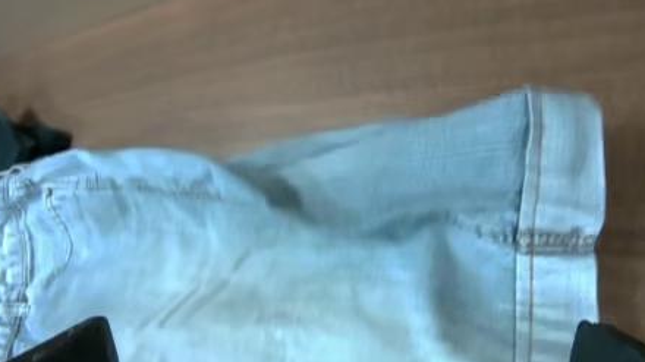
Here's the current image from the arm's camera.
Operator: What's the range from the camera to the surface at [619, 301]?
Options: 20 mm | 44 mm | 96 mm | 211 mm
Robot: 211 mm
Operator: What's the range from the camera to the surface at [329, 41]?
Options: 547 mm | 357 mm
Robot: 357 mm
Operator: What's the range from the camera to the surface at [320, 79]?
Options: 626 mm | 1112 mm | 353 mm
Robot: 353 mm
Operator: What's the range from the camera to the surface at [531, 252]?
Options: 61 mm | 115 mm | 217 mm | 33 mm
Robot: 217 mm
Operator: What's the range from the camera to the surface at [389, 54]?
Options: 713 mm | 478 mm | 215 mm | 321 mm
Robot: 321 mm
